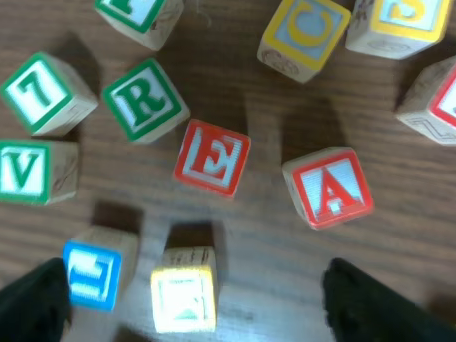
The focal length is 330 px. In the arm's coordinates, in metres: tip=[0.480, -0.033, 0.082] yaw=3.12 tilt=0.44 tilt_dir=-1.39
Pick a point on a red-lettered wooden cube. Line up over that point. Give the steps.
Red-lettered wooden cube: at (214, 152)
Spot straight below the gripper: (206, 219)
Error right in the image ~ 0.005 m
Error up in the image ~ 0.037 m
Image right, in the arm's axes = (cos(yaw), sin(yaw)) = (cos(3.12), sin(3.12)) = (-1.000, 0.022)
Image up, in the arm's axes = (-sin(yaw), cos(yaw)) = (-0.022, -1.000)
Move = error right * image right + error up * image up = 0.005 * (-1.000, 0.022) + 0.037 * (-0.022, -1.000) = (-0.006, -0.037) m
New position = tip + move = (0.480, -0.033) + (-0.006, -0.037) = (0.474, -0.070) m
Distance to move = sqrt((-0.006)**2 + (-0.037)**2) = 0.037 m
Lined up before the move (within 0.02 m)? 0.037 >= 0.02, so no
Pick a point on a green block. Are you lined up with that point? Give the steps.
Green block: at (143, 98)
Spot straight below the gripper: (206, 219)
Error right in the image ~ -0.028 m
Error up in the image ~ 0.062 m
Image right, in the arm's axes = (cos(yaw), sin(yaw)) = (cos(3.12), sin(3.12)) = (-1.000, 0.022)
Image up, in the arm's axes = (-sin(yaw), cos(yaw)) = (-0.022, -1.000)
Move = error right * image right + error up * image up = -0.028 * (-1.000, 0.022) + 0.062 * (-0.022, -1.000) = (0.027, -0.063) m
New position = tip + move = (0.480, -0.033) + (0.027, -0.063) = (0.507, -0.096) m
Distance to move = sqrt(0.027**2 + (-0.063)**2) = 0.069 m
Lined up (within 0.02 m)? 0.069 >= 0.02, so no
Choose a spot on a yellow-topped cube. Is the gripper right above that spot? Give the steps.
Yellow-topped cube: at (183, 277)
Spot straight below the gripper: (206, 219)
Error right in the image ~ -0.009 m
Error up in the image ~ -0.022 m
Image right, in the arm's axes = (cos(yaw), sin(yaw)) = (cos(3.12), sin(3.12)) = (-1.000, 0.022)
Image up, in the arm's axes = (-sin(yaw), cos(yaw)) = (-0.022, -1.000)
Move = error right * image right + error up * image up = -0.009 * (-1.000, 0.022) + (-0.022) * (-0.022, -1.000) = (0.009, 0.022) m
New position = tip + move = (0.480, -0.033) + (0.009, 0.022) = (0.489, -0.011) m
Distance to move = sqrt(0.009**2 + 0.022**2) = 0.024 m
Lined up (within 0.02 m)? 0.024 >= 0.02, so no
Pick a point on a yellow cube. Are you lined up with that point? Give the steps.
Yellow cube: at (309, 21)
Spot straight below the gripper: (206, 219)
Error right in the image ~ 0.046 m
Error up in the image ~ 0.096 m
Image right, in the arm's axes = (cos(yaw), sin(yaw)) = (cos(3.12), sin(3.12)) = (-1.000, 0.022)
Image up, in the arm's axes = (-sin(yaw), cos(yaw)) = (-0.022, -1.000)
Move = error right * image right + error up * image up = 0.046 * (-1.000, 0.022) + 0.096 * (-0.022, -1.000) = (-0.048, -0.095) m
New position = tip + move = (0.480, -0.033) + (-0.048, -0.095) = (0.432, -0.128) m
Distance to move = sqrt((-0.048)**2 + (-0.095)**2) = 0.106 m
Lined up (within 0.02 m)? 0.106 >= 0.02, so no
